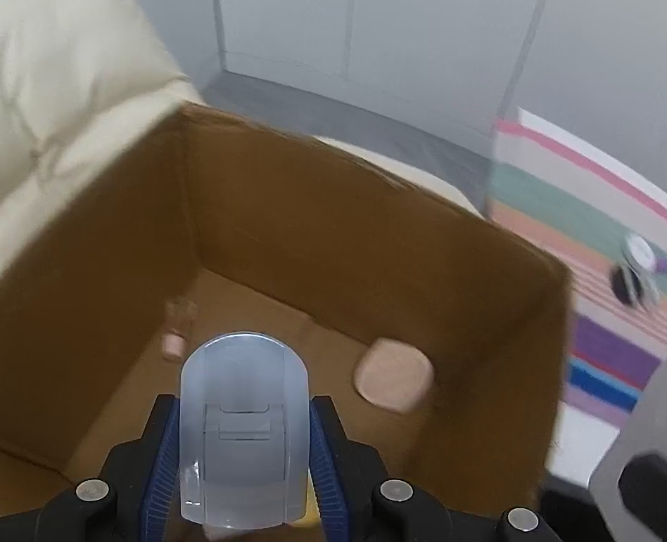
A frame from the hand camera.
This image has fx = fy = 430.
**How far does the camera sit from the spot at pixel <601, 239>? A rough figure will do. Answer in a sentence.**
Relative to the camera, the spot at pixel <601, 239> sits at a depth of 52 centimeters.

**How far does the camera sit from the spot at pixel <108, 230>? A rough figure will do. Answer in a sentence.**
Relative to the camera, the spot at pixel <108, 230> sits at a depth of 29 centimeters.

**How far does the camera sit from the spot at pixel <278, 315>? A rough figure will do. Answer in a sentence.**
Relative to the camera, the spot at pixel <278, 315> sits at a depth of 45 centimeters.

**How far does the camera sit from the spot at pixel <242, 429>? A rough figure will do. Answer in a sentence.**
Relative to the camera, the spot at pixel <242, 429> sits at a depth of 11 centimeters.

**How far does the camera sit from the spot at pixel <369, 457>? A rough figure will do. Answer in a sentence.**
Relative to the camera, the spot at pixel <369, 457> sits at a depth of 9 centimeters.

